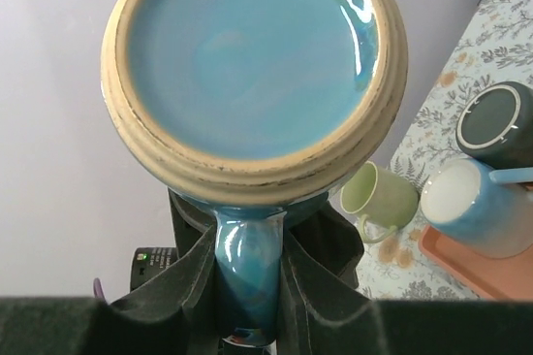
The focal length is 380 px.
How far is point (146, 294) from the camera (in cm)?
8.2
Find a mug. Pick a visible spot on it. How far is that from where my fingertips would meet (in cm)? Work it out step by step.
Where the fingertips would meet: pixel (248, 234), depth ≈ 14.9 cm
Mug: pixel (255, 62), depth ≈ 9.6 cm
Forward = object depth - fingertip depth = 9.6 - 14.9 = -5.3 cm
Right of the fingertips ≈ 0.2 cm
Down from the fingertips ≈ -5.0 cm
Distance = √(forward² + right² + down²) = √((-5.3)² + 0.2² + (-5.0)²) = 7.3 cm
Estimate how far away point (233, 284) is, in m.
0.107
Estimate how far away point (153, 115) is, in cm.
9.3
